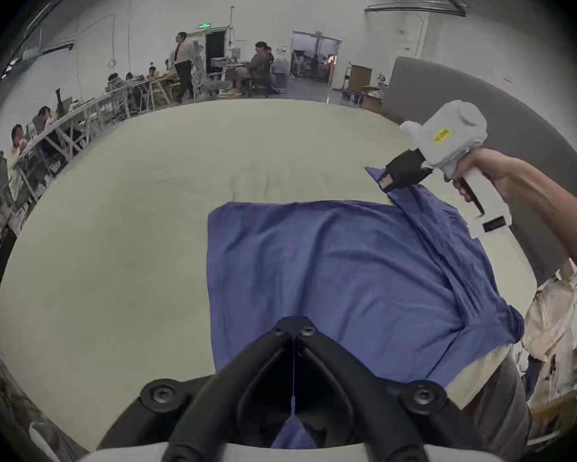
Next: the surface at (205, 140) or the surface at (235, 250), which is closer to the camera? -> The surface at (235, 250).
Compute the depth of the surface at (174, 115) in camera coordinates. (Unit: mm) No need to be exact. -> About 735 mm.
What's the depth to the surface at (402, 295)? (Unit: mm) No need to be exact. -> About 221 mm.
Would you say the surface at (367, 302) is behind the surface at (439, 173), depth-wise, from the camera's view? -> No.
